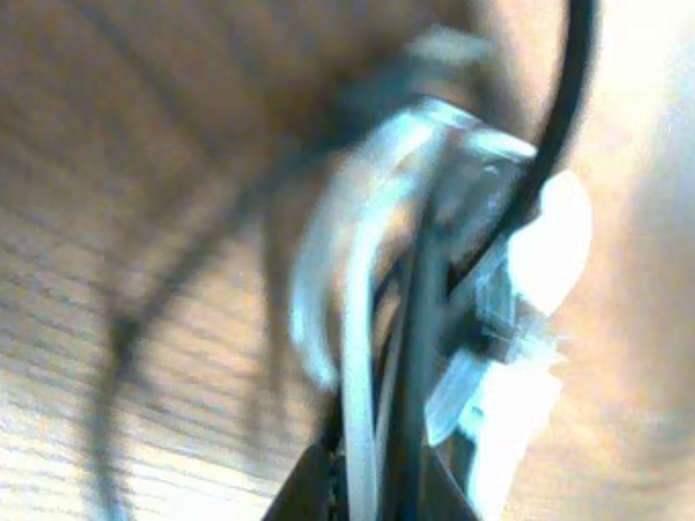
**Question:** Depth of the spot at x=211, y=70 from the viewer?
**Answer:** About 11.5 centimetres from the camera.

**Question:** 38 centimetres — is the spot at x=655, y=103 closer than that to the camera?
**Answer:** Yes.

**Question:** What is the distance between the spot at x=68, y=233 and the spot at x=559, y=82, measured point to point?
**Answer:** My estimate is 13.0 centimetres.

